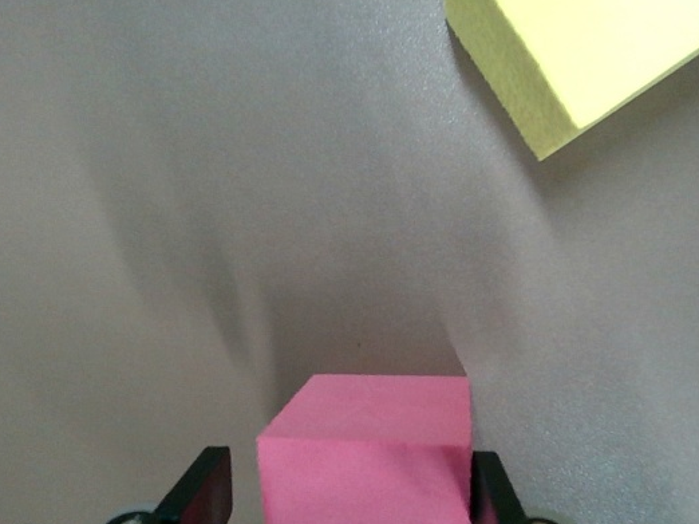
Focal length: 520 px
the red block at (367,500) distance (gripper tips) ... 2.7 cm
